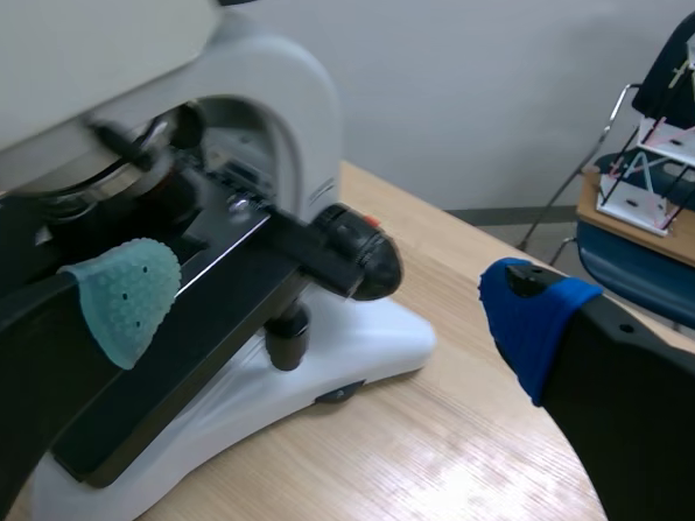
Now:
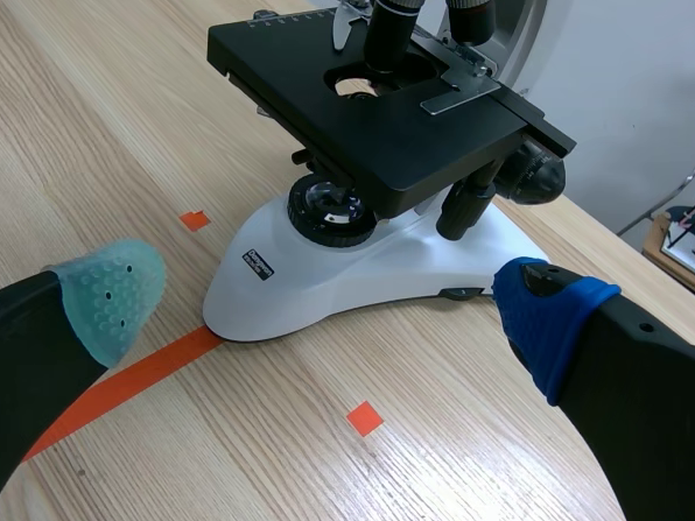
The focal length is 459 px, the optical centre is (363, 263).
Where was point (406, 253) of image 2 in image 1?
[250, 387]
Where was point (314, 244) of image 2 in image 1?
hidden
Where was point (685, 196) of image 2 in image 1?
[608, 145]
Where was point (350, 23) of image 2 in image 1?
hidden
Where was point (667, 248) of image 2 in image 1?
[601, 206]
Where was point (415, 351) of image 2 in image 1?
[299, 477]
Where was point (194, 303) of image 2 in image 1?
[30, 507]
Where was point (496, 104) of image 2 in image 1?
[258, 249]
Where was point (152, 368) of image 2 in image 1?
out of view
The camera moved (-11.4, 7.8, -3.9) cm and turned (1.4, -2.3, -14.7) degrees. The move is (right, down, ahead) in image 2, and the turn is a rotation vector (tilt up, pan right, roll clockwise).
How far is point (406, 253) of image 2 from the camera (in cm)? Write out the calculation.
Match in image 1: (250, 387)
Lens distortion: small
Without the rotation = (250, 387) rotated by (-1.4, 2.3, 14.7) degrees = (240, 367)
Shift in x = 240 - 406 = -166 px
Pixels from centre = 240 - 363 = -123 px
Depth = (focal length * move right - pixels from centre * move ahead) / shift = (459 * (-11.4) - (-123) * (-3.9)) / (-166) = (-5232.6 - 479.7) / (-166) = -5712.3 / (-166) = 34.4 cm
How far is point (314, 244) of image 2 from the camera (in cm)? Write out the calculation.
Match in image 1: hidden, so can't triangulate
Estimated depth ~ 30.8 cm
